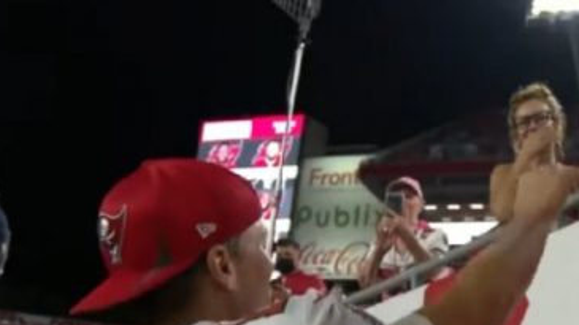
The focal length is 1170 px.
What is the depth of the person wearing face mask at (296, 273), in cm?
589.6
